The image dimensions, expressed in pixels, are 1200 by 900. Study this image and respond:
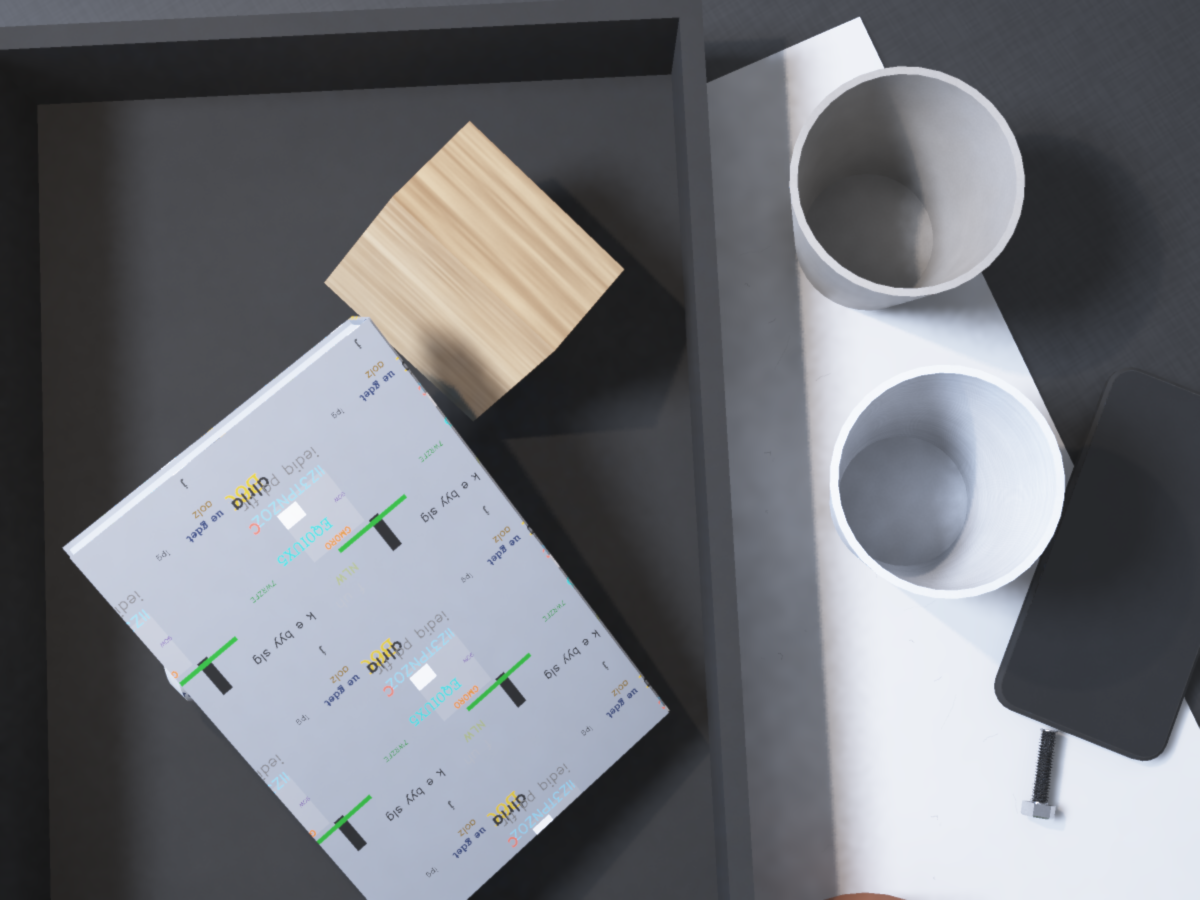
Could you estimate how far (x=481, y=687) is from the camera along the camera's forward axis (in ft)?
2.226

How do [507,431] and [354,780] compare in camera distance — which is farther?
[507,431]

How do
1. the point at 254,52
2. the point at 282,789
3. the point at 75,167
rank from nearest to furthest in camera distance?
the point at 282,789, the point at 254,52, the point at 75,167

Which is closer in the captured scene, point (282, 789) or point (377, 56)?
point (282, 789)

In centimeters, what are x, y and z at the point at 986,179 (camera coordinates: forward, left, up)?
(70.5, -15.5, 10.9)

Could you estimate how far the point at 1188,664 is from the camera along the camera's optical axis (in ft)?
2.451

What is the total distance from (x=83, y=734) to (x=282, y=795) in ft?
0.458

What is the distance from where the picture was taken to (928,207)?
2.522 feet

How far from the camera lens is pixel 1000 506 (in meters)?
0.719

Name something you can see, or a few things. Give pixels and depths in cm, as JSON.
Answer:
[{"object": "cup", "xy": [946, 482], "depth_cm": 75.9}, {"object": "block", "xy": [473, 272], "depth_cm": 66.7}]

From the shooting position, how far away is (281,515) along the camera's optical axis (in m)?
0.644

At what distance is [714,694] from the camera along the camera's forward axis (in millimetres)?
700

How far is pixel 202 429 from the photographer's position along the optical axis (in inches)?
29.97

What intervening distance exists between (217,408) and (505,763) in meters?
0.206

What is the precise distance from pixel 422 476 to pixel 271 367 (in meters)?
0.135

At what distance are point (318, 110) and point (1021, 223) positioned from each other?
0.316 meters

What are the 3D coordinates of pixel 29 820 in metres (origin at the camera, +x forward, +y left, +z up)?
(0.717, 0.233, -0.152)

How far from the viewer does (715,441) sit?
0.689m
